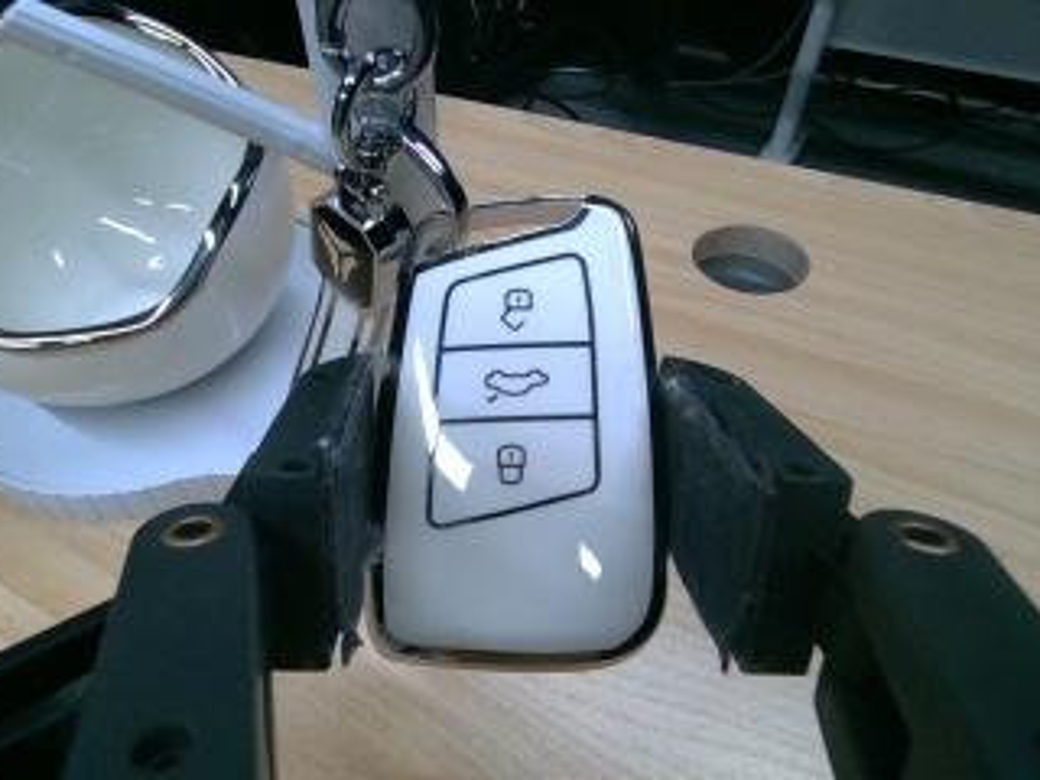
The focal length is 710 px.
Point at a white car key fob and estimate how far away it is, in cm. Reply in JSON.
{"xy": [521, 554], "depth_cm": 8.6}
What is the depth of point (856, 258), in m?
0.310
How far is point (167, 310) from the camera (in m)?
0.206
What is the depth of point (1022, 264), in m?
0.301
